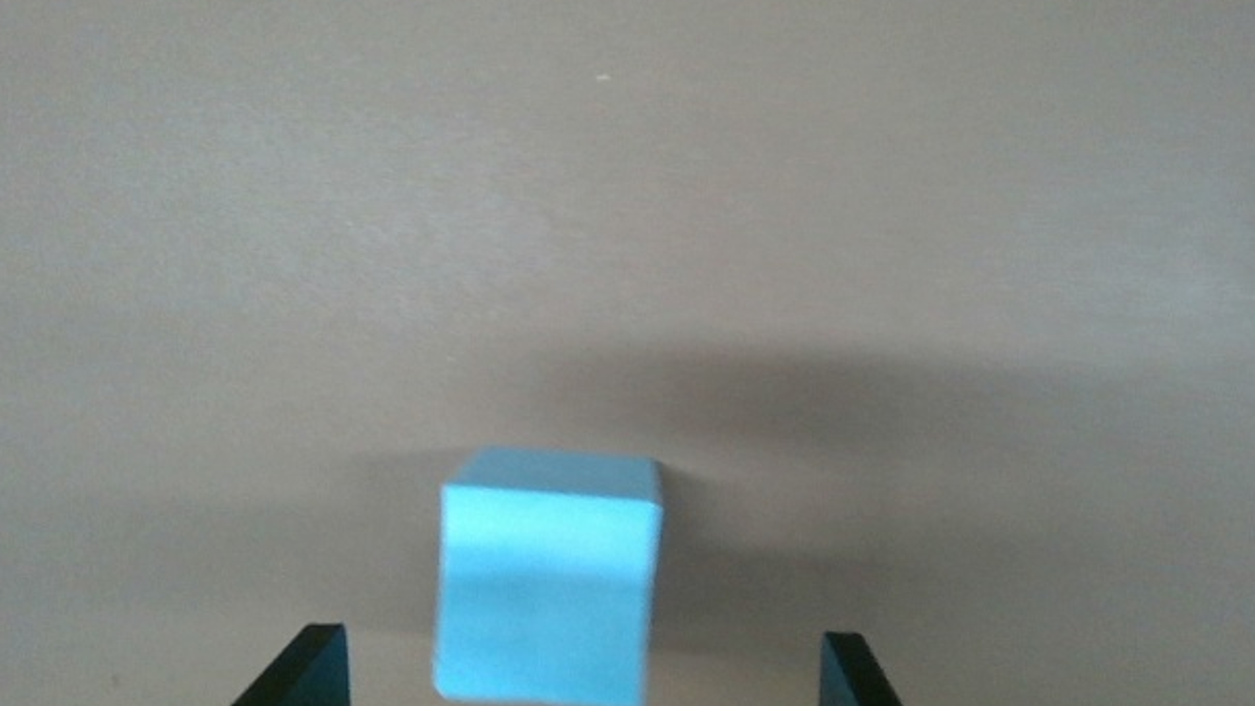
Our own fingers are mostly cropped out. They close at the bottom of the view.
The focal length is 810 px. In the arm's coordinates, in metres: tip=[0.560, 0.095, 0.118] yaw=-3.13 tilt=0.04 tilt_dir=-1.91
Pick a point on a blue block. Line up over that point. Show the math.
Blue block: pixel (549, 533)
Where the gripper would land: (595, 597)
Error right in the picture: about -0.012 m
Error up in the picture: about 0.017 m
Picture right, in the arm's axes = (cos(yaw), sin(yaw)) = (cos(-3.13), sin(-3.13)) = (-1.000, -0.012)
Picture up, in the arm's axes = (-sin(yaw), cos(yaw)) = (0.012, -1.000)
Move = error right * picture right + error up * picture up = -0.012 * (-1.000, -0.012) + 0.017 * (0.012, -1.000) = (0.012, -0.017) m
New position = tip + move = (0.560, 0.095) + (0.012, -0.017) = (0.572, 0.078) m
Distance to move = sqrt(0.012^2 + (-0.017)^2) = 0.021 m
Already lined up (within 0.02 m)? 0.021 >= 0.02, so no
